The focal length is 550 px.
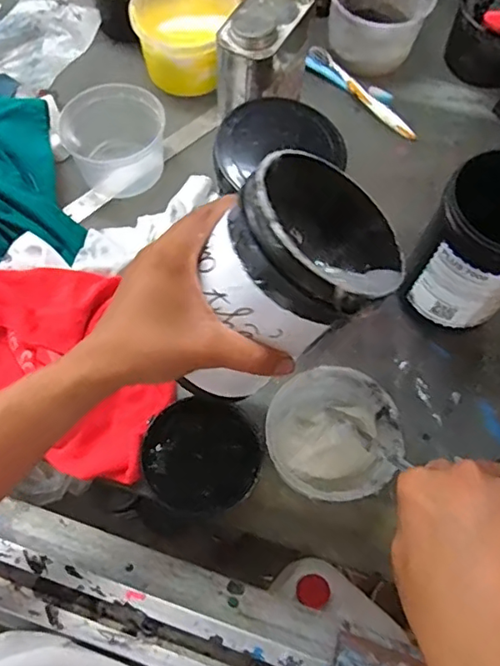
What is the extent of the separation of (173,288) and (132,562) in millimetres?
277

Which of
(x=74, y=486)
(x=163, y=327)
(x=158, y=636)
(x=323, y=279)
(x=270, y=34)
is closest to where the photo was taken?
(x=323, y=279)

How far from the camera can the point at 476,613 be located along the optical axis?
0.22 meters

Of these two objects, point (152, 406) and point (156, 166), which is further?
point (156, 166)

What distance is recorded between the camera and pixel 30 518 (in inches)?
19.49

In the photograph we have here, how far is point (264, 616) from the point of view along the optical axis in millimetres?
472

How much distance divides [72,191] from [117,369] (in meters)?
0.39

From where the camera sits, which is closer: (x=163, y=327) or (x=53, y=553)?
(x=163, y=327)

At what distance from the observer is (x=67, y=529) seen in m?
0.49

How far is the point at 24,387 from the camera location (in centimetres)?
33.6

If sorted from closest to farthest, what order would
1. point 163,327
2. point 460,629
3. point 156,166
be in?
point 460,629
point 163,327
point 156,166

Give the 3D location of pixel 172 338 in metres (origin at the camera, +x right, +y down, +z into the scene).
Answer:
(-0.048, 0.004, 0.338)

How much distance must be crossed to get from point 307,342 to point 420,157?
440 mm

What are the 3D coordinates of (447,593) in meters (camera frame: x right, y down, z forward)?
(0.082, 0.109, 0.228)

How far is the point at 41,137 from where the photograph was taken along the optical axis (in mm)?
629

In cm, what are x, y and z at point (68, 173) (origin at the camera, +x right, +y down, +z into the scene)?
(-21.9, -19.0, 66.5)

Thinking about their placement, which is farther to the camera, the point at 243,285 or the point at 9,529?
the point at 9,529

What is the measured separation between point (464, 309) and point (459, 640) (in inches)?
14.85

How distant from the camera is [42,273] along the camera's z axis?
1.803 feet

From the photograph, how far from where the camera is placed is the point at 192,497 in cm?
49.9

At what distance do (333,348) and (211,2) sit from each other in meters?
0.46

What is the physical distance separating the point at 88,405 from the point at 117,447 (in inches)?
6.93

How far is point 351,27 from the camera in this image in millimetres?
703
